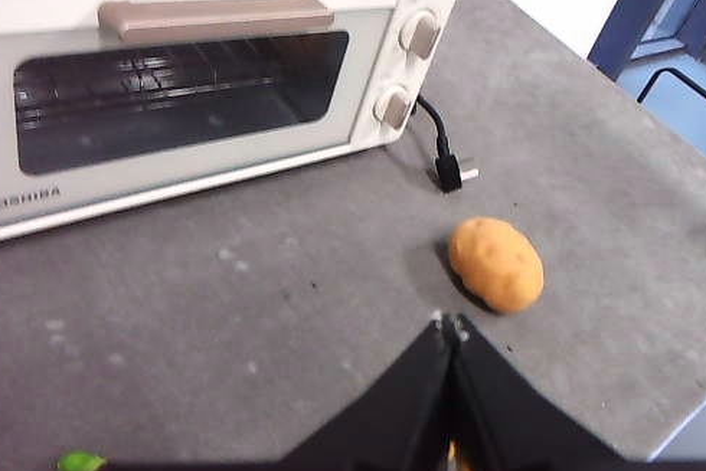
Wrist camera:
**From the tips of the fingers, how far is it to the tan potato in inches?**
16 inches

